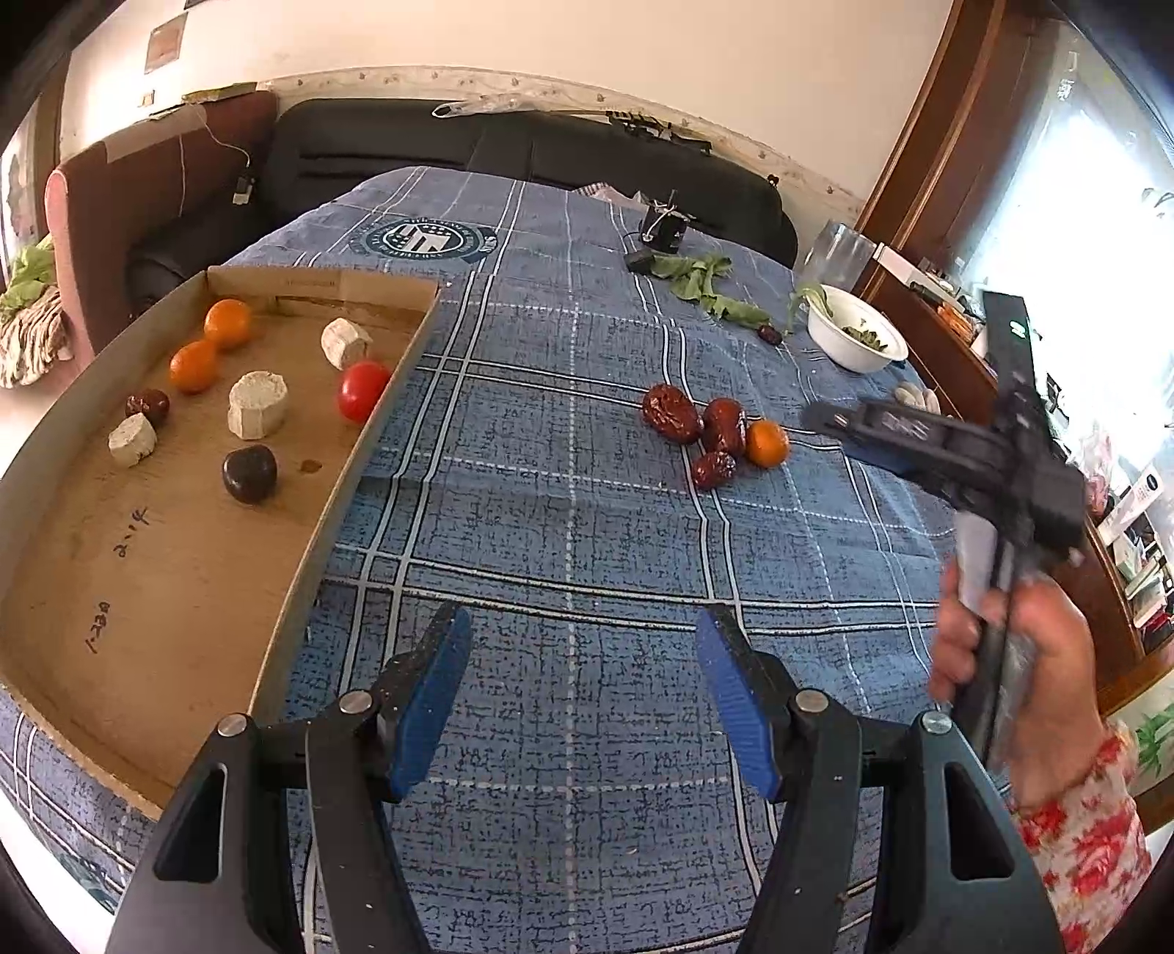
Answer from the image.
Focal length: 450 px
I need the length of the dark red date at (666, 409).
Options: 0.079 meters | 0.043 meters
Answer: 0.043 meters
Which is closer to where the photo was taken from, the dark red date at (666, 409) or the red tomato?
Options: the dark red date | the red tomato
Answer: the red tomato
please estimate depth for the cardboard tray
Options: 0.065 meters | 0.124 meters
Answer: 0.124 meters
